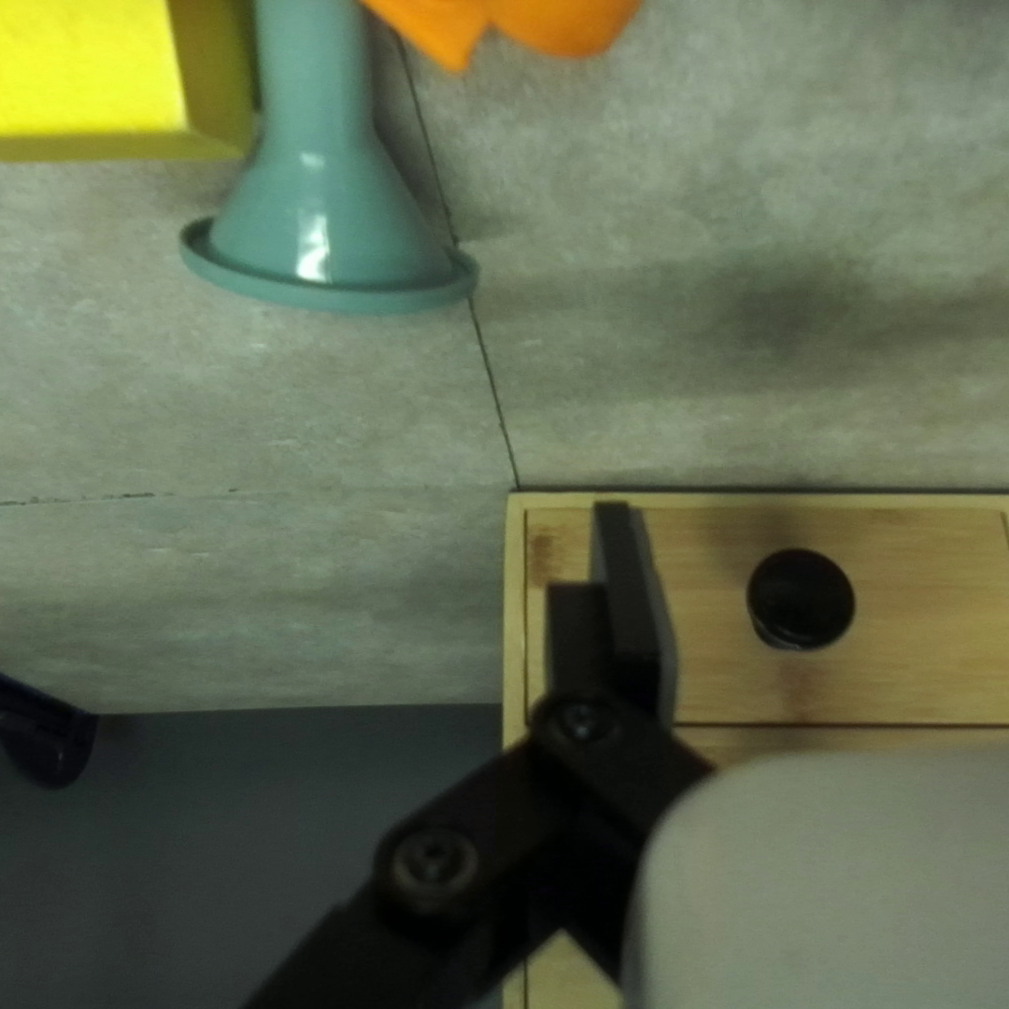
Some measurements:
Operator: In the real world, how wide is the round knob at pixel (801, 600)? I need it in cm. Digits only.
Robot: 3.1
Operator: Quick one: the round knob at pixel (801, 600) or the yellow block at pixel (49, 77), which is farther out from the camera?
Robot: round knob
